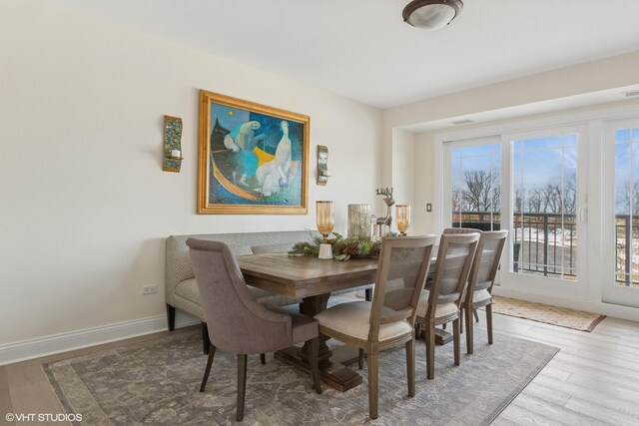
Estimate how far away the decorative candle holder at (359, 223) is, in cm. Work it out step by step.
Edge pixels: (359, 203), (359, 238)
Real span: about 26.2 cm
Apparent span = 238 - 203 = 35 px
Focal length: about 360 px
Distance from the camera = focal length * real span / apparent span = 360 * 26.2 / 35 = 269.5 cm
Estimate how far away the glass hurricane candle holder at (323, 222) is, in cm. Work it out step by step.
Edge pixels: (324, 200), (325, 240)
Real span: about 26.9 cm
Apparent span = sqrt((325 - 324)^2 + (240 - 200)^2) = 40 px
Distance from the camera = focal length * real span / apparent span = 360 * 26.9 / 40 = 242.1 cm
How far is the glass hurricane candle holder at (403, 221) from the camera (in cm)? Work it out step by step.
Edge pixels: (402, 204), (402, 235)
Real span: about 22.9 cm
Apparent span = 235 - 204 = 31 px
Distance from the camera = focal length * real span / apparent span = 360 * 22.9 / 31 = 265.9 cm
